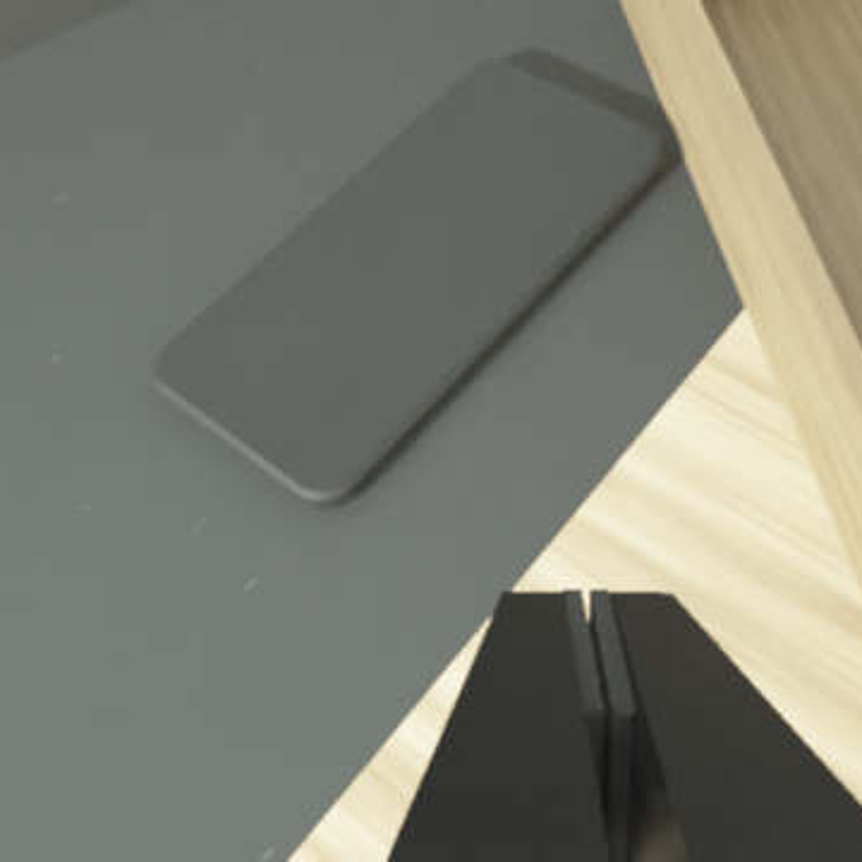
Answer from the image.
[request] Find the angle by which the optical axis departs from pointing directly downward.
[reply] 33°.
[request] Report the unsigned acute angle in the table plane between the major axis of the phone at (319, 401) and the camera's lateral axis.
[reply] 49°.
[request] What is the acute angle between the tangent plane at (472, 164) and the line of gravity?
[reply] 90°.
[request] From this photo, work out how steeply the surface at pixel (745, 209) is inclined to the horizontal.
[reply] 90°.
